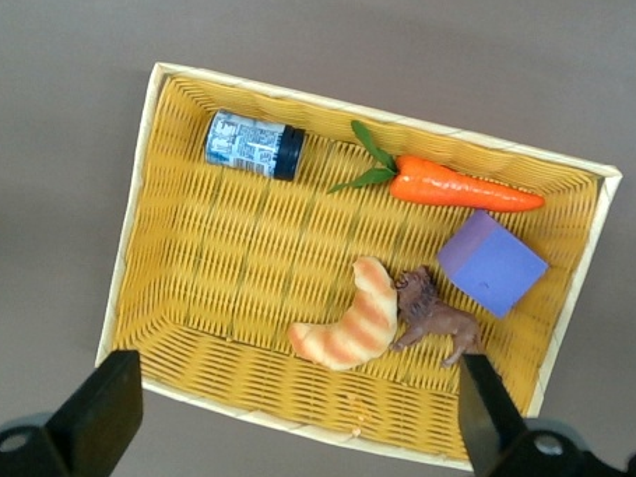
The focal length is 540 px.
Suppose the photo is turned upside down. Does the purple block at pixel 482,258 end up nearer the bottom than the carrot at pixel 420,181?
No.

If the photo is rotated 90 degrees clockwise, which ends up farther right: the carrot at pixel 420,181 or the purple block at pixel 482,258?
The carrot.

